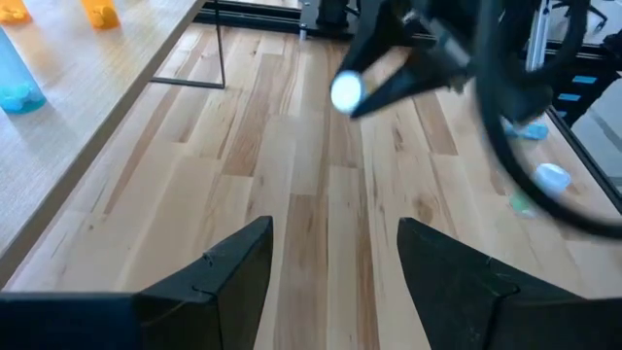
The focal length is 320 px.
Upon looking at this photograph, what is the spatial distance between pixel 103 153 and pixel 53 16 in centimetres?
14.8

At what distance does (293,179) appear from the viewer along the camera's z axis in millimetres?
369

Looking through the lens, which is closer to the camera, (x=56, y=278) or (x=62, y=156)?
(x=62, y=156)

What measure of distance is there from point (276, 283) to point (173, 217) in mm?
127

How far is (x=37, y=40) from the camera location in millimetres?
244

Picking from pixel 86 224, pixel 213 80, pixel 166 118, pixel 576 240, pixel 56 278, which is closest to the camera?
pixel 56 278

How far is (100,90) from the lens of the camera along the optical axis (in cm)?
21.2

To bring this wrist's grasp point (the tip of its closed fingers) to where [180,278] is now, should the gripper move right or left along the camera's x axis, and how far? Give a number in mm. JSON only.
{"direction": "left", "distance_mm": 37}

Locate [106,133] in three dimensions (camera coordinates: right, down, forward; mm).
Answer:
(-130, -28, 196)

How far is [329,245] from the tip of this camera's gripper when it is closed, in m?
0.213

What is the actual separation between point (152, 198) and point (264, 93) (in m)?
0.228

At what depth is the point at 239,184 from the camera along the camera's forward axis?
1.169ft

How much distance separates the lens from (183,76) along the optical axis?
1.588 ft

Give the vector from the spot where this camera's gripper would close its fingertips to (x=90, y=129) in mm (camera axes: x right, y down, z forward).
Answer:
(-144, -48, 78)

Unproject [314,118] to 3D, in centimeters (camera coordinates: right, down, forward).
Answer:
(0.2, -8.5, 44.7)

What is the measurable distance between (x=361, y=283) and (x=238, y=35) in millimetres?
504

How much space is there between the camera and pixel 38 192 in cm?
15.6

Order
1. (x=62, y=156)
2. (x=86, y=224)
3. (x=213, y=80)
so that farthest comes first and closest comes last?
(x=213, y=80), (x=86, y=224), (x=62, y=156)

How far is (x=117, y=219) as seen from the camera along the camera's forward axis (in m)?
0.312

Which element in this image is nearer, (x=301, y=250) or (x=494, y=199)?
(x=301, y=250)

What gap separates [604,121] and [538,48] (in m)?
1.975

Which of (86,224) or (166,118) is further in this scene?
(166,118)

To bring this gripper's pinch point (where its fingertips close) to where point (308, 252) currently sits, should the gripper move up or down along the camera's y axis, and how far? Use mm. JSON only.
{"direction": "down", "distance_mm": 54}

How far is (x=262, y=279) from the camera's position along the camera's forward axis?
3.51 inches

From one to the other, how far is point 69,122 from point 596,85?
88.7cm

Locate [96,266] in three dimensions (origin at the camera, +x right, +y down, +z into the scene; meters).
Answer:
(-0.194, 0.080, 0.279)

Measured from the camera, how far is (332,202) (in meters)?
0.353
